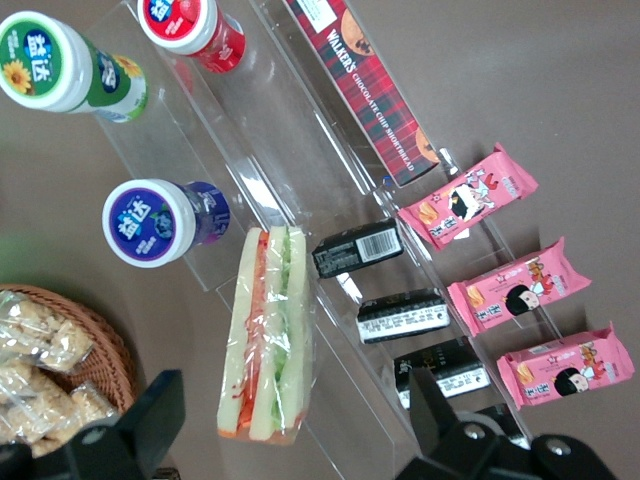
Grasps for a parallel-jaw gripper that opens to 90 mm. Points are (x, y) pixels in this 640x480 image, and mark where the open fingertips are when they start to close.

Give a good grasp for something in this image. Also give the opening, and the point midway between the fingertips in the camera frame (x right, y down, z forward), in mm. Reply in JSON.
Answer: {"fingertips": [[217, 380], [316, 398]], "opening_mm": 65, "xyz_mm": [-36, 93, 241]}

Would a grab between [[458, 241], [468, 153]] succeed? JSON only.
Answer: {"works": true}

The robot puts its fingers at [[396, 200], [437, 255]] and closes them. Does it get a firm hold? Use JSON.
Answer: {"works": false, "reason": "off_balance"}

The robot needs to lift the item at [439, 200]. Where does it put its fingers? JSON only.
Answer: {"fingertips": [[443, 170], [481, 224]]}

